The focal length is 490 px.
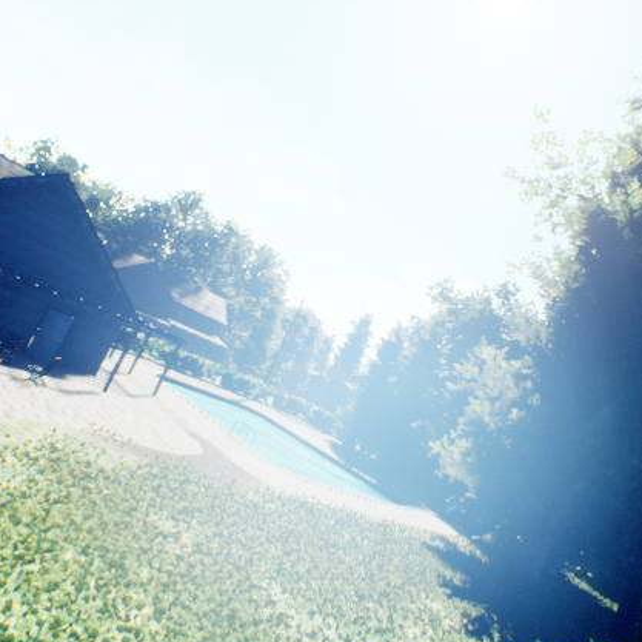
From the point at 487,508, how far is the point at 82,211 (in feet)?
71.8

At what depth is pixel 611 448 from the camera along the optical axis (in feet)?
57.4

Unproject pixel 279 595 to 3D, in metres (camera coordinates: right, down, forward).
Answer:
(-0.75, 5.26, 9.61)

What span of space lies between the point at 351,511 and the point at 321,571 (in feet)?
26.2

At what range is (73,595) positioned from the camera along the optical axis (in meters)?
7.06

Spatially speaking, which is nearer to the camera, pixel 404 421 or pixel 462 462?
pixel 462 462

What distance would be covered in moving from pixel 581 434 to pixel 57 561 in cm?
1652

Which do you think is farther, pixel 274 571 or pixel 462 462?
pixel 462 462

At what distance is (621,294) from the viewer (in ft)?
59.0

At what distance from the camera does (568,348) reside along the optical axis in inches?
827

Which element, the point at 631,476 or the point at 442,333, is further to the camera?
the point at 442,333

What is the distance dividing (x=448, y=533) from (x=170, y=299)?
67028 mm

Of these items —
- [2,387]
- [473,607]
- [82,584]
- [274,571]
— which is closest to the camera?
[82,584]

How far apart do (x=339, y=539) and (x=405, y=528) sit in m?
6.48

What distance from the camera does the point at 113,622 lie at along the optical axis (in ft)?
22.2

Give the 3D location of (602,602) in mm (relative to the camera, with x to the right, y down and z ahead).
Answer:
(13487, 13447, 22716)

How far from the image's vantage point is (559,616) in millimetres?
16699

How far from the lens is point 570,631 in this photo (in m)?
15.3

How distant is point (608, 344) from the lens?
1900 centimetres

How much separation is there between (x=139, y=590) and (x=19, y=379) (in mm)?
12648

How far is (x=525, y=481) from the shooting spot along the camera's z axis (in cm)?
1964

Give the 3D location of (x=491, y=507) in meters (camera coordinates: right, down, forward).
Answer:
(7.33, 7.94, 20.56)

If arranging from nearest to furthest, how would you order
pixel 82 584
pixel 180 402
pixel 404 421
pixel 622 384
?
pixel 82 584
pixel 622 384
pixel 180 402
pixel 404 421
